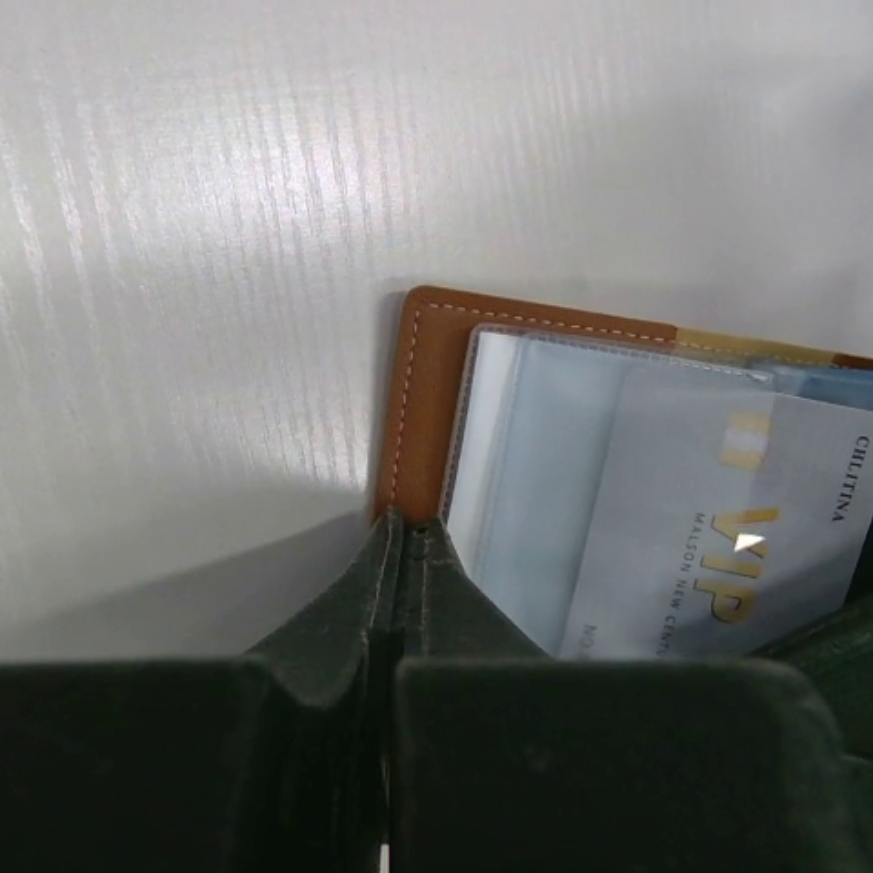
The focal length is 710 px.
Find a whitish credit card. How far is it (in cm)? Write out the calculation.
Position in the image: (739, 495)
Edge pixels: (595, 504), (853, 566)
Span in the image = √((853 - 595)² + (566 - 504)²) = 265 px
Actual span ≈ 5.2 cm
Distance = focal length · actual span / span in the image = 710 · 5.2 / 265 = 13.9 cm
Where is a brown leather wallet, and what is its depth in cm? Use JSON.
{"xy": [439, 317], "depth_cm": 14.6}
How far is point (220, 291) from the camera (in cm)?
12.8
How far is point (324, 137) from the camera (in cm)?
13.4
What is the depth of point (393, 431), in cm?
14.7
